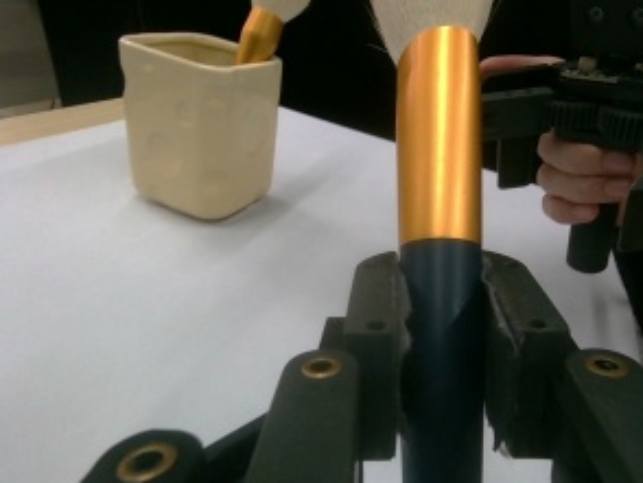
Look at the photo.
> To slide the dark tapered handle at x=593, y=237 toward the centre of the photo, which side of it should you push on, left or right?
Right
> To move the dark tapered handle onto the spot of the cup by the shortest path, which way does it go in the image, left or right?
Left
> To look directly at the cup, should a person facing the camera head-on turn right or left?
Right
